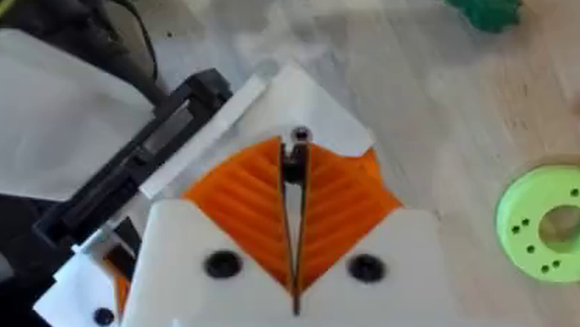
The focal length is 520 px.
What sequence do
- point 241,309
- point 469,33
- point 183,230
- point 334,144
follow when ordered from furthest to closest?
point 469,33, point 334,144, point 183,230, point 241,309

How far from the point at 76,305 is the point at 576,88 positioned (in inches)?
14.03

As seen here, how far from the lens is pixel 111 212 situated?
0.241 metres

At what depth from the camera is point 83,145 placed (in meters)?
0.203

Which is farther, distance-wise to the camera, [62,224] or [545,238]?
[545,238]

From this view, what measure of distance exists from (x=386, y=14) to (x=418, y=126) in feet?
0.288

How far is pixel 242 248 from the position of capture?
4.87 inches

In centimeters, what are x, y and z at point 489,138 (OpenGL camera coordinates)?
(15.0, 1.9, -39.0)

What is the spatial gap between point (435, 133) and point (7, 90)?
1.018 feet

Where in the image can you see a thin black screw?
[297,136]

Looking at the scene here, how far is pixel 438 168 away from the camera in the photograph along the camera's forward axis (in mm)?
402

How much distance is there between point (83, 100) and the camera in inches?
7.26

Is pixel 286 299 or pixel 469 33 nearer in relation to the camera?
pixel 286 299

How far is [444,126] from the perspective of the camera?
392 mm

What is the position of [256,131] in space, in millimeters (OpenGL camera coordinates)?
(-14, 14, -223)

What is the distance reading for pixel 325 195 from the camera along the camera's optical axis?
14.4 centimetres

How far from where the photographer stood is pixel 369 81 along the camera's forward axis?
0.389 m

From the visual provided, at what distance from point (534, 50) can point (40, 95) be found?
33.3 cm
